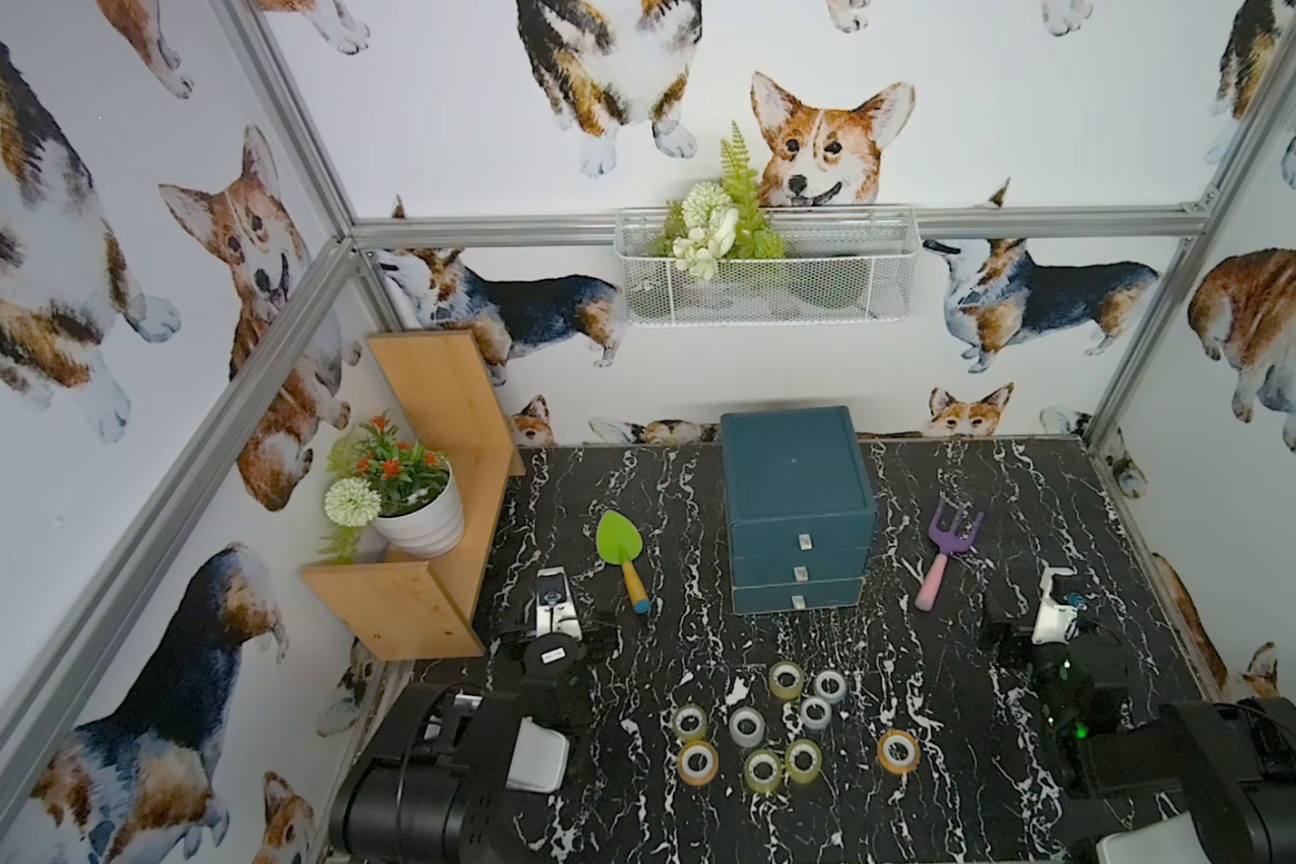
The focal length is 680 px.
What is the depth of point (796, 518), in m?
0.849
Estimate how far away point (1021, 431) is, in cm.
128.5
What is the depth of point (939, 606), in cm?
102.3
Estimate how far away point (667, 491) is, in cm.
117.2
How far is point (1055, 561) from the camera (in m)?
1.077
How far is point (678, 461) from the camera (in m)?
1.223
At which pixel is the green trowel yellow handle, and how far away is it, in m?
(618, 541), 1.100 m
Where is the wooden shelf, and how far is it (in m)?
(460, 406), 1.073 m
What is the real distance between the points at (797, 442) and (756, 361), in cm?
27.6
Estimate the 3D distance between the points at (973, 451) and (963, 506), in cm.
14.1
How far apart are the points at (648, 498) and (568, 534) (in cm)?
14.5
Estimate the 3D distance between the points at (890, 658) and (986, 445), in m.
0.487
